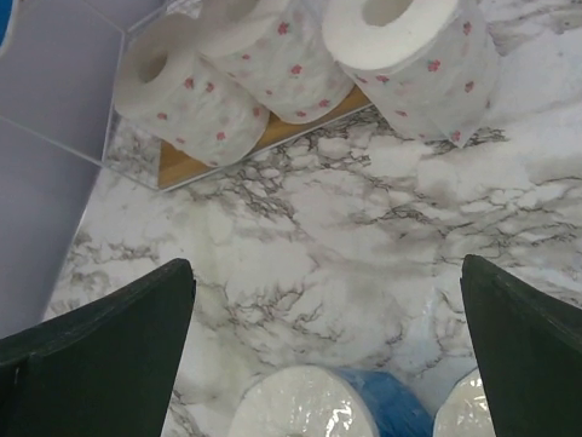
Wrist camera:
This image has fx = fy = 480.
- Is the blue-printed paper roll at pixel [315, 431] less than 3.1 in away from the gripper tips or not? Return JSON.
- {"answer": false}
